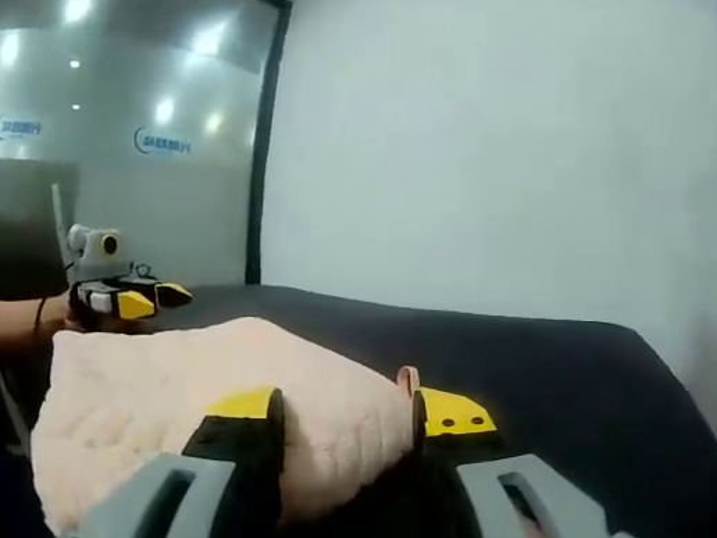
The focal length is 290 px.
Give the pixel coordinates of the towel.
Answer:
(188,403)

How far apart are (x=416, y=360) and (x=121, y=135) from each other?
1148mm

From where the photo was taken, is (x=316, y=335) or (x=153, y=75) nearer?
(x=316, y=335)

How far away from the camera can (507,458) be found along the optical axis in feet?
0.194

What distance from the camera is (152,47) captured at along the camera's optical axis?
696mm

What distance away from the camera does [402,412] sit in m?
0.124

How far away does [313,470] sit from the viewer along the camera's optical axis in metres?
0.085

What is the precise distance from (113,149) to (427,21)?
3.700ft

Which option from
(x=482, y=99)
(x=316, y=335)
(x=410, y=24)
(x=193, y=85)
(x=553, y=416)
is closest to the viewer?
(x=553, y=416)

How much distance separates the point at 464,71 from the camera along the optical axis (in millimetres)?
586

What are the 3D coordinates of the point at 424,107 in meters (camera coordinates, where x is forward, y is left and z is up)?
(0.674, -0.175, 0.421)

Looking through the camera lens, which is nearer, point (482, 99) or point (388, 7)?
point (482, 99)

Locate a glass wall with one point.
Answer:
(91, 131)

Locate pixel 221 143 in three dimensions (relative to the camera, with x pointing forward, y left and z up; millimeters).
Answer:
(1022, 556, 504)

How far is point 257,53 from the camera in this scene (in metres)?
1.058

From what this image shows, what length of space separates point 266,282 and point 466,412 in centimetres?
113.5

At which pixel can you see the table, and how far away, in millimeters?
(562, 369), 248 millimeters

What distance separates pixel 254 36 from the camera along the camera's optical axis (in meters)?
1.027

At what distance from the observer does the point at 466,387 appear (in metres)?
0.240

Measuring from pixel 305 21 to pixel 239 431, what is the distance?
1551 millimetres
